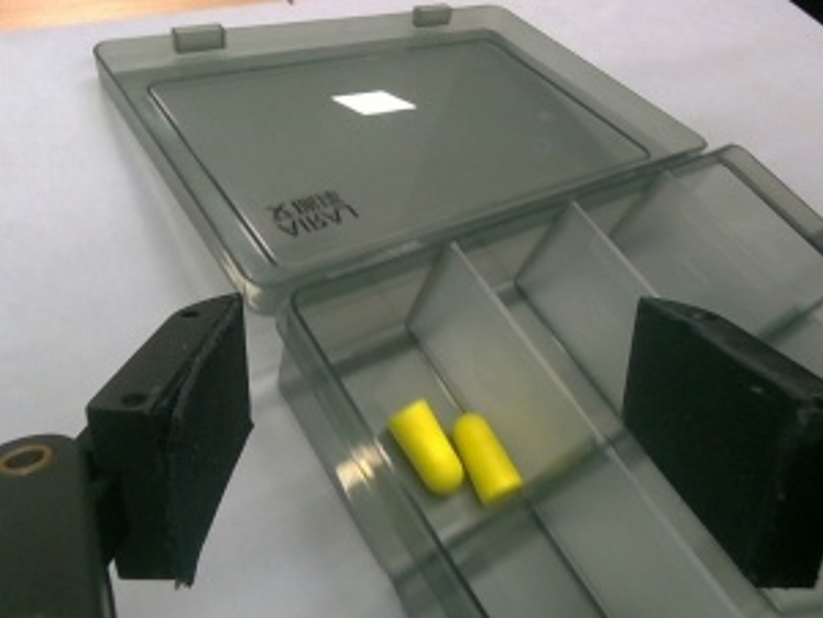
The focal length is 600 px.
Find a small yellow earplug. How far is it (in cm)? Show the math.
Position in the image: (414, 427)
Endpoints: (404, 410), (451, 490)
Apparent span = sqrt((451 - 404)^2 + (490 - 410)^2) = 93 px
Actual span ≈ 2.4 cm
Depth = focal length * actual span / apparent span = 600 * 2.4 / 93 = 15.5 cm
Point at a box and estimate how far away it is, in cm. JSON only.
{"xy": [447, 198], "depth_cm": 23.0}
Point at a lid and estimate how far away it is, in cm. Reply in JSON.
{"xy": [354, 135], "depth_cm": 23.7}
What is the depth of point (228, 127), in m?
0.220
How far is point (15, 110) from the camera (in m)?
0.200
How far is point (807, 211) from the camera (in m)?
0.218
